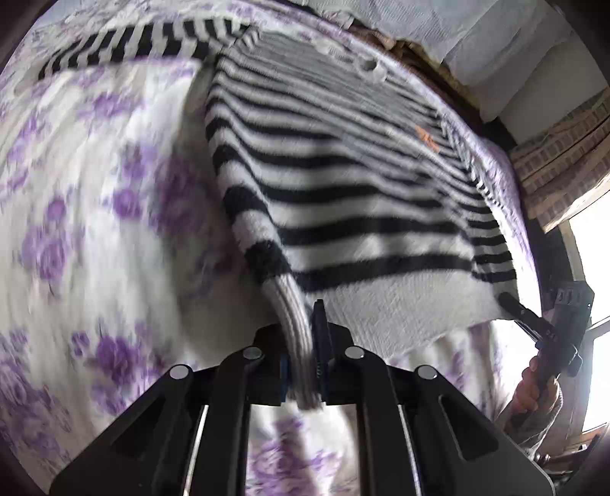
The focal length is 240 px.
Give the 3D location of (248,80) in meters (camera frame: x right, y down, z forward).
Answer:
(-0.051, -0.162, 0.177)

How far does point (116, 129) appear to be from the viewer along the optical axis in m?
0.11

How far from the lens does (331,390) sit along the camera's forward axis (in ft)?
0.22

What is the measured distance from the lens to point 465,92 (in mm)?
593

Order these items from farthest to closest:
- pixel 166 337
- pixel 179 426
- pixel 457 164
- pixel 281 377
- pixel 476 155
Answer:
pixel 476 155 → pixel 457 164 → pixel 166 337 → pixel 281 377 → pixel 179 426

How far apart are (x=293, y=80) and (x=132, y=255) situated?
23.1cm

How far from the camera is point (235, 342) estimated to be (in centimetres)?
12.1

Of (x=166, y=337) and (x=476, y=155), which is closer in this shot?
(x=166, y=337)

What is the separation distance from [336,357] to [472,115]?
109.6cm

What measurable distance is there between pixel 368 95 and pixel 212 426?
1.245ft

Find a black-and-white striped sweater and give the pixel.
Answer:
(343, 183)

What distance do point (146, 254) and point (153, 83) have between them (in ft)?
0.48

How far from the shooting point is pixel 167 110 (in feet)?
0.44

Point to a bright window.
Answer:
(594,248)

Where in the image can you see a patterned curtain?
[561,152]

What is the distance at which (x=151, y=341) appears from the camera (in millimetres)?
102

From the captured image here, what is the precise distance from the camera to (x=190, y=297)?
0.12m

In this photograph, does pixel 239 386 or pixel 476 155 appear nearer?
pixel 239 386

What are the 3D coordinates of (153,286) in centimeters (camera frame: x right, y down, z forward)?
(-8.3, 2.0, 11.2)

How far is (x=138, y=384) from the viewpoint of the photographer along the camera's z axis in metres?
0.09
